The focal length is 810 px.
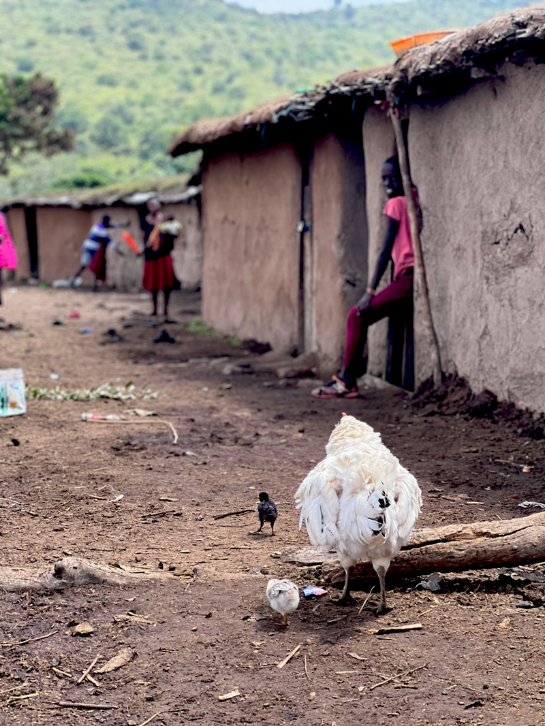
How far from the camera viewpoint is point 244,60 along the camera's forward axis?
70250mm

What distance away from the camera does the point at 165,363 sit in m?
9.55

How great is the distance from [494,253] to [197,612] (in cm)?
380

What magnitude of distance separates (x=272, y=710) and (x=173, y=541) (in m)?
1.56

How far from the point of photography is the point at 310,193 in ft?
29.4

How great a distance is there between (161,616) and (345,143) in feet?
19.3

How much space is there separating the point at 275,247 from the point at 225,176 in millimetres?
2172

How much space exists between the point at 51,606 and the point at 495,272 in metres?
4.05

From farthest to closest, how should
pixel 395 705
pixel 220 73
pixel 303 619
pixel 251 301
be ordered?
1. pixel 220 73
2. pixel 251 301
3. pixel 303 619
4. pixel 395 705

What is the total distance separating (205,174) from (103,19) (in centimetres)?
7407

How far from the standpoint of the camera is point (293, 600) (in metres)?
3.07

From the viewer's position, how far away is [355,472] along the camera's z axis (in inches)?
122

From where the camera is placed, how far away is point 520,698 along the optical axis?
8.86 ft

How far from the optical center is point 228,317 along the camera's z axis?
461 inches

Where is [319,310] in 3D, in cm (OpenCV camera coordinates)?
(50, -56, 860)

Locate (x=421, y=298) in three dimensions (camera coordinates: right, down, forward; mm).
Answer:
(1260, -548, 6828)

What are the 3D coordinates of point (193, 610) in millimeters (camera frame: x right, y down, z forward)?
(-326, 1018, 3312)

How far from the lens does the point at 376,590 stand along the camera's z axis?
3.52 m

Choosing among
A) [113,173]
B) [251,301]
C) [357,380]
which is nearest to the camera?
[357,380]

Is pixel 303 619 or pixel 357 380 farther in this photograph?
pixel 357 380

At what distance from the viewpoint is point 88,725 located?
2592mm

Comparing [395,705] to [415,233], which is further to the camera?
[415,233]

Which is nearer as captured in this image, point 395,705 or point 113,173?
point 395,705
